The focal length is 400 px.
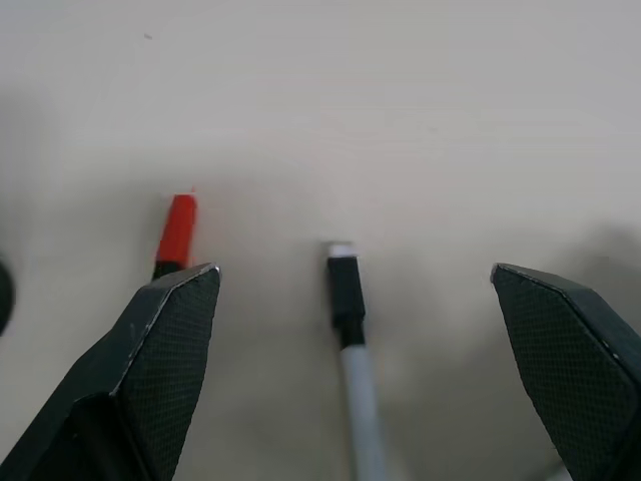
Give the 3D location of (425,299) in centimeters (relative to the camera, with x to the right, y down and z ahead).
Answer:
(3.8, 2.1, 14.5)

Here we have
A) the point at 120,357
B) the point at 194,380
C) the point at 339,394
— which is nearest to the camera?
the point at 120,357

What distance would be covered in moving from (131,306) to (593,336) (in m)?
0.079

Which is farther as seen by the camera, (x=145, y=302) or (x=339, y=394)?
(x=339, y=394)

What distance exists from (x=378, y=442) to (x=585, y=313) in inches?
3.01

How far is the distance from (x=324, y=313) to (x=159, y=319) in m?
0.081

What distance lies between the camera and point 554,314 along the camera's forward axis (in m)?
0.074

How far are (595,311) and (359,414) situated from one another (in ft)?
0.256

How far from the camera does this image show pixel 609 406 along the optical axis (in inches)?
2.37

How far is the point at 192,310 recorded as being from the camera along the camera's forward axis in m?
0.083

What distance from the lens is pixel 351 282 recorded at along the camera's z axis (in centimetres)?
14.0

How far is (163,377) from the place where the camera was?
2.66 inches

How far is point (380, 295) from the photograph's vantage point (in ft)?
0.479

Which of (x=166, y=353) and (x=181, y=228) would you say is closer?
(x=166, y=353)

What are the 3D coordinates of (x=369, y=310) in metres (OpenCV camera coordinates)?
(0.017, 0.025, 0.143)

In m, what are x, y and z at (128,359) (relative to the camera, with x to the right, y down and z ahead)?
(-0.029, 0.018, 0.059)

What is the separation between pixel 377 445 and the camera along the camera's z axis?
119 millimetres

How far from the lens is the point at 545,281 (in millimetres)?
80

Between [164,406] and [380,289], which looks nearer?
[164,406]

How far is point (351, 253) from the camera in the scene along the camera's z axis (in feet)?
0.502

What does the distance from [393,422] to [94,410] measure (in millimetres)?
93

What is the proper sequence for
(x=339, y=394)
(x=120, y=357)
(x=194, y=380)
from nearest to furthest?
(x=120, y=357)
(x=194, y=380)
(x=339, y=394)
